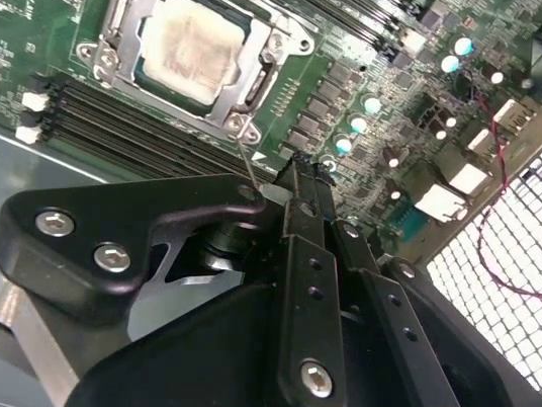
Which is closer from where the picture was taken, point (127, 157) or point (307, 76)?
point (307, 76)

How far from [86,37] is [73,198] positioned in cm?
15.3

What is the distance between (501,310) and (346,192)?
0.344 feet

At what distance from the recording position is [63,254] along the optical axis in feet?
0.22

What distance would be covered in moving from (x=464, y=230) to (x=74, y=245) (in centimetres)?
19.7

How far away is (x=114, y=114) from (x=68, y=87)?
0.084 ft

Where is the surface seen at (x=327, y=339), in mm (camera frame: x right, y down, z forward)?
(10, 24, 71)

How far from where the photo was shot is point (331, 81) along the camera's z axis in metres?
0.20

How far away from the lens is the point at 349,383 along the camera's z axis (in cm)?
7.3

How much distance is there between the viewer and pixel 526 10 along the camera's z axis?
7.25 inches

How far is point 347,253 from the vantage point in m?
0.11

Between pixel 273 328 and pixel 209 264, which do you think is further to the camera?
pixel 209 264

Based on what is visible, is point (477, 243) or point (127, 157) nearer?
point (477, 243)

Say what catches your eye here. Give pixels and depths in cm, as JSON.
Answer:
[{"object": "thin locking lever", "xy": [248, 159], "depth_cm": 23.2}, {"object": "cpu cover", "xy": [258, 83], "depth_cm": 20.2}]

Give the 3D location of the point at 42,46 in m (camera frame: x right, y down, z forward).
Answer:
(-0.114, -0.078, 0.199)

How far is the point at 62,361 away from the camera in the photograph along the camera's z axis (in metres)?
0.06

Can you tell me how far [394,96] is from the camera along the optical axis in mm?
209

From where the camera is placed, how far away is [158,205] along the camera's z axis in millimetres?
88
